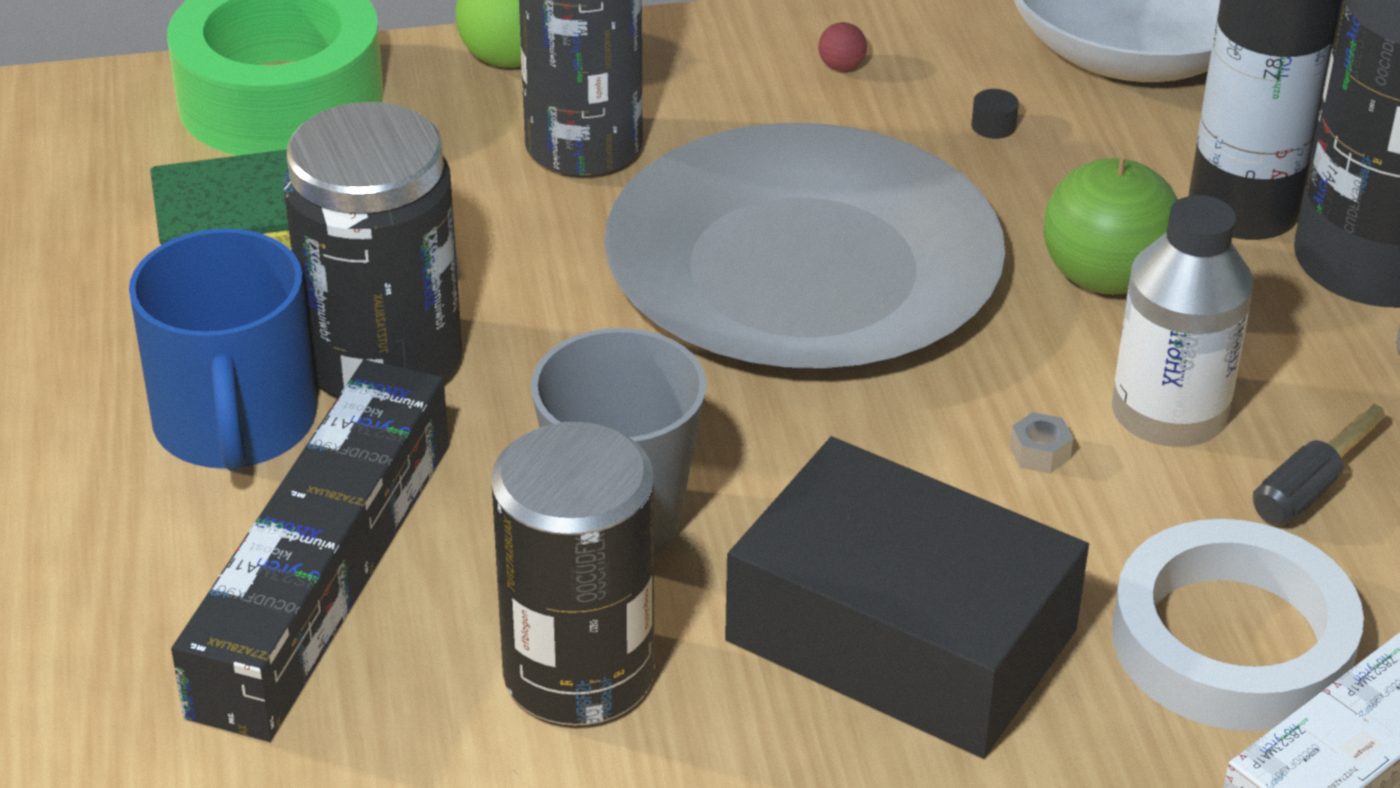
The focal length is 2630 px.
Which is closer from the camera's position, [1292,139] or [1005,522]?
[1005,522]

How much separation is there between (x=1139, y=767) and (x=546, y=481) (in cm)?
28.1

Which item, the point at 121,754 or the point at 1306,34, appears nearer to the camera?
the point at 121,754

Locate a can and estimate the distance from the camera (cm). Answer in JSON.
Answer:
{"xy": [575, 571], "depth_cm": 105.9}

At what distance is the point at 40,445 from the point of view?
1256mm

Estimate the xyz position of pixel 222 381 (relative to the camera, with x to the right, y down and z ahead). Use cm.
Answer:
(-21.5, -0.6, 118.3)

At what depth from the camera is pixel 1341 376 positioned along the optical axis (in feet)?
4.273

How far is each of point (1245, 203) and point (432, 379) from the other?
0.444 metres

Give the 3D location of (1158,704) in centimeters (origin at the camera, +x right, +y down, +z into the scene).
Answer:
(19.8, 13.4, 113.7)

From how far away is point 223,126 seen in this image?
1.424 meters

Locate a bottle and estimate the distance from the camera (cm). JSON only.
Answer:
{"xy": [1183, 328], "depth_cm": 121.5}

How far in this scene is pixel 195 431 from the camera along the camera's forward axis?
123.1 cm

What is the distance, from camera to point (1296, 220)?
1394mm

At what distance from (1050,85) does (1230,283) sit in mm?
311

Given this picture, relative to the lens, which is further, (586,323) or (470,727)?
(586,323)

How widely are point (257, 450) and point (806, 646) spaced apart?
11.39 inches

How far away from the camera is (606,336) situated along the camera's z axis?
1.191 m

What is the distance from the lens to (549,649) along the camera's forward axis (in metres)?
1.091

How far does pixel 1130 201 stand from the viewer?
1308mm
